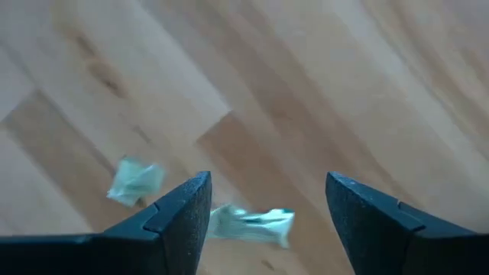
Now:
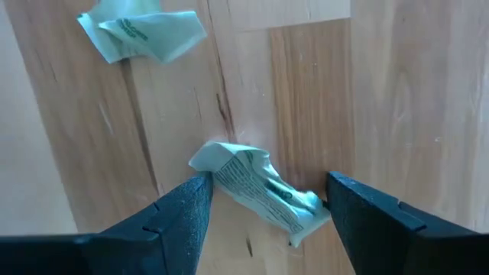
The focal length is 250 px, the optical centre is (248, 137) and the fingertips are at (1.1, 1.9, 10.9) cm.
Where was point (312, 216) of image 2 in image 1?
[283, 222]
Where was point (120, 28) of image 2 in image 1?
[127, 189]
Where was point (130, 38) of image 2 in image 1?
[133, 191]
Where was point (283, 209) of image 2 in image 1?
[261, 229]
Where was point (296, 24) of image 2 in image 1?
[209, 130]
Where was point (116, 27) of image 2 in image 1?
[125, 190]
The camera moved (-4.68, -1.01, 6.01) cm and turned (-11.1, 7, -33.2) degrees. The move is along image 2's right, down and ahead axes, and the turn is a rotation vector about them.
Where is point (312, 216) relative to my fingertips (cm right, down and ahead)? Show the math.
Match in image 1: (283, 222)
Lens distortion: small
Corrected for the turn = (283, 222) rotated by (11.1, -7, 33.2) degrees = (216, 170)
Parallax in x = 216 - 312 = -96 px
Pixels from centre = 216 - 248 = -32 px
Depth = (focal length * move right - pixels from centre * move ahead) / parallax = (250 * (-4.68) - (-32) * 6.01) / (-96) = (-1170 - (-192.32)) / (-96) = -977.68 / (-96) = 10.2 cm
Right of the camera = (x - centre x) * depth / focal length = (312 - 248) * 10.2 / 250 = 2.6 cm
Down from the camera = (y - centre y) * depth / focal length = (216 - 137) * 10.2 / 250 = 3.2 cm
From the fingertips = (right, down, depth) - fingertips = (2.6, 3.2, 10.2) - (1.1, 1.9, 10.9) = (1.5, 1.3, -0.7) cm
Would closing now pinch that exact spot? maybe
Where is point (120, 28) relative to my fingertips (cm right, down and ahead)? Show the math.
Match in image 1: (127, 189)
Lens distortion: small
Corrected for the turn = (127, 189) rotated by (11.1, -7, 33.2) degrees = (92, 55)
Parallax in x = 92 - 120 = -28 px
Pixels from centre = 92 - 248 = -156 px
Depth = (focal length * move right - pixels from centre * move ahead) / parallax = (250 * (-4.68) - (-156) * 6.01) / (-28) = (-1170 - (-937.56)) / (-28) = -232.44 / (-28) = 8.3 cm
Right of the camera = (x - centre x) * depth / focal length = (120 - 248) * 8.3 / 250 = -4.2 cm
Down from the camera = (y - centre y) * depth / focal length = (28 - 137) * 8.3 / 250 = -3.6 cm
From the fingertips = (right, down, depth) - fingertips = (-4.2, -3.6, 8.3) - (1.1, 1.9, 10.9) = (-5.3, -5.5, -2.6) cm
Would closing now pinch that exact spot? no
